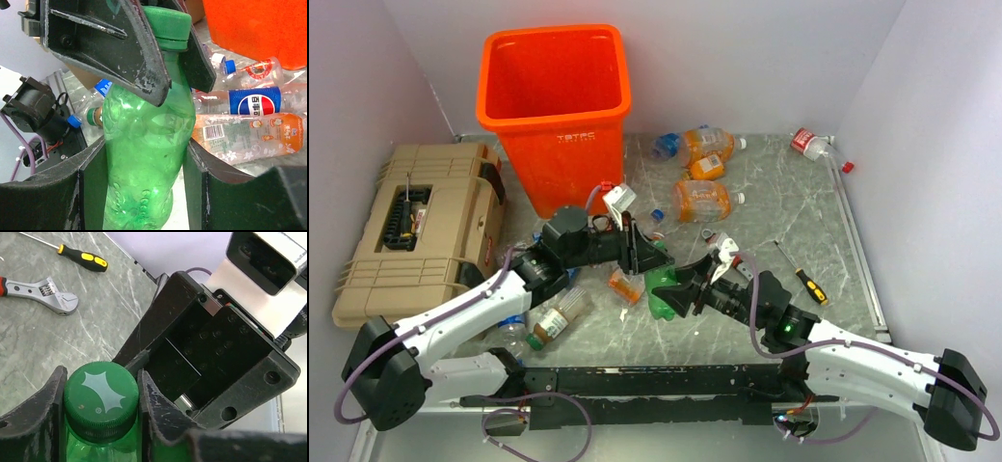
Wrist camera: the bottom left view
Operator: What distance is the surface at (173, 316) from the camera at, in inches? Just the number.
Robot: 7.1
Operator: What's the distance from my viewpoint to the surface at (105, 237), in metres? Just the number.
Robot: 0.620
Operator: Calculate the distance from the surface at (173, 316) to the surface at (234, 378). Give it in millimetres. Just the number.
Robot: 57
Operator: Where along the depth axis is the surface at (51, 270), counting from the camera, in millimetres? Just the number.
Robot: 463
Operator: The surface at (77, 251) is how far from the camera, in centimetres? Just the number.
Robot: 50.1
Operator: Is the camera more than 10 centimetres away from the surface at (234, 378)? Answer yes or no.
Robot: yes
